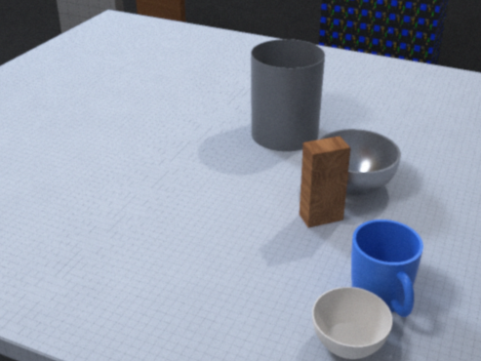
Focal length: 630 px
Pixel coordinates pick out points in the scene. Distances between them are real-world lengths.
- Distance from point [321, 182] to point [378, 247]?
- about 0.113m
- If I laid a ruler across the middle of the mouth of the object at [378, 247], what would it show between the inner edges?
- about 0.071m
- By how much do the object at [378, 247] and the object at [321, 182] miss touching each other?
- about 0.098m
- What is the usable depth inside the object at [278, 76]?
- about 0.143m
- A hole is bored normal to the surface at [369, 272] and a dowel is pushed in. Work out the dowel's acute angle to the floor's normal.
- about 87°
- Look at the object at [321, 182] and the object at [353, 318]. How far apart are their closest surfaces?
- about 0.154m
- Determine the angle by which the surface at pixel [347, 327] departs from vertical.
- about 88°
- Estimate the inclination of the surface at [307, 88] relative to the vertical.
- about 1°
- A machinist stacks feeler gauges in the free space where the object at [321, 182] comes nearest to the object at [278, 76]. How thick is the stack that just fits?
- about 0.155m
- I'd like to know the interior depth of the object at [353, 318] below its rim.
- about 0.037m
